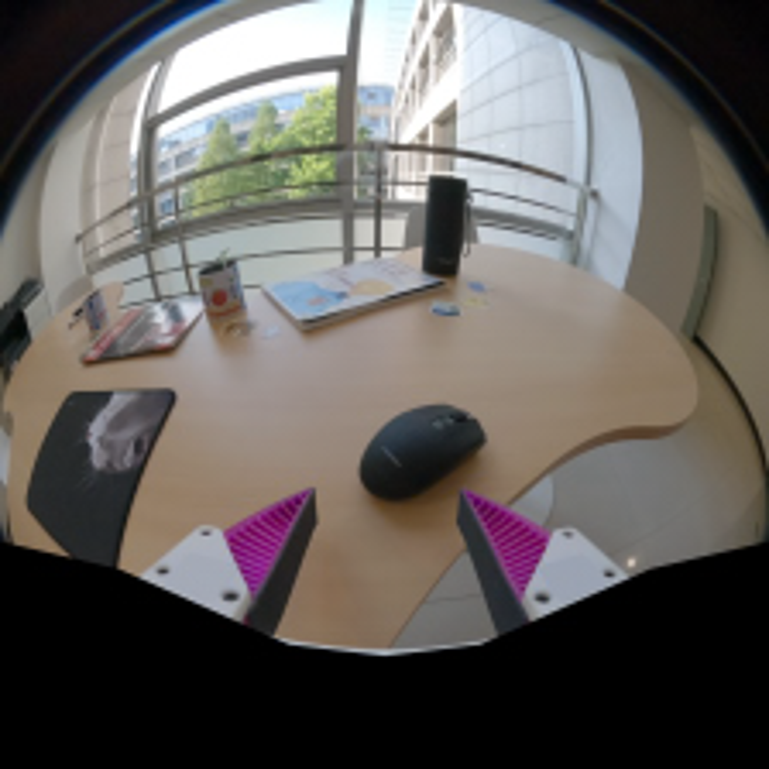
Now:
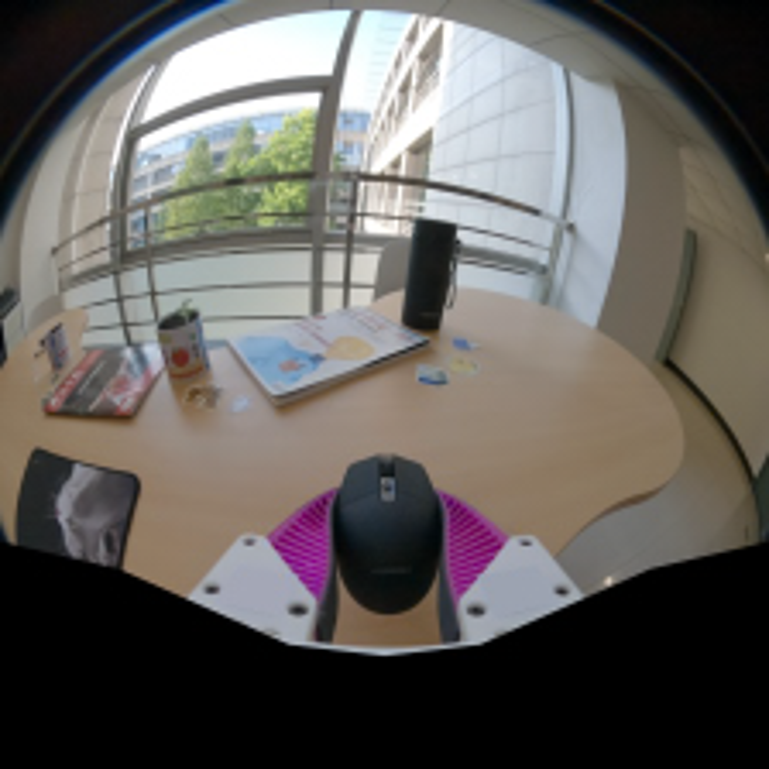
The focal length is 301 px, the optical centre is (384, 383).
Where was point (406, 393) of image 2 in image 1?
[420, 321]
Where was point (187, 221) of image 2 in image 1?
[215, 198]
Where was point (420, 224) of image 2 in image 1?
[433, 180]
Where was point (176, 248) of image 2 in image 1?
[207, 223]
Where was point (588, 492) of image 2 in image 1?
[591, 413]
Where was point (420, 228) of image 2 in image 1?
[433, 184]
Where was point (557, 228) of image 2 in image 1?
[582, 194]
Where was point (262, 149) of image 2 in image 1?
[286, 126]
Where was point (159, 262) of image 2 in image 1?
[190, 238]
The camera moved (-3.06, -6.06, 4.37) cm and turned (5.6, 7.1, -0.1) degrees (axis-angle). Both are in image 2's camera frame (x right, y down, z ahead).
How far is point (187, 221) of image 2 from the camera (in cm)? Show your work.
In image 1: (215, 198)
Lens distortion: too large to triangulate
Depth by eye ≈ 127.8 cm
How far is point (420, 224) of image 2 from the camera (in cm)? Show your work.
In image 1: (433, 180)
Lens distortion: too large to triangulate
Depth by eye ≈ 47.8 cm
